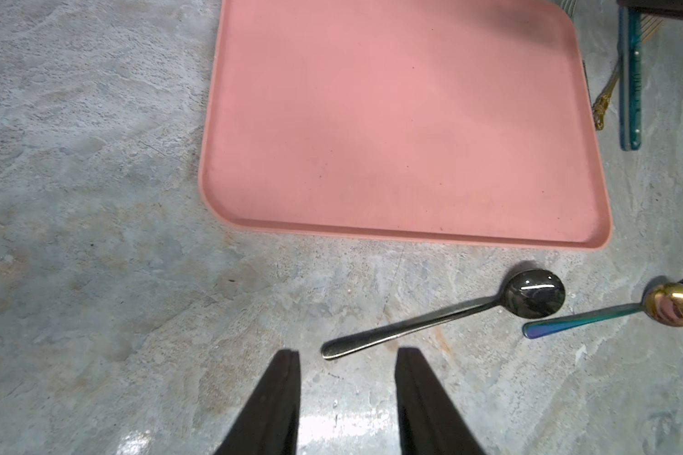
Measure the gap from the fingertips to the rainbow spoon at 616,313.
32.7 centimetres.

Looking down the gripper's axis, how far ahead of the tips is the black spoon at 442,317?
10.6 centimetres.

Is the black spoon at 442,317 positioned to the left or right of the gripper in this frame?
Right.

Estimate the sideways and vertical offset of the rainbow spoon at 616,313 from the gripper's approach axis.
Right by 25.4 centimetres / down by 14.4 centimetres.

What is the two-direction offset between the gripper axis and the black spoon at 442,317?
Right by 7.2 centimetres / down by 10.3 centimetres.

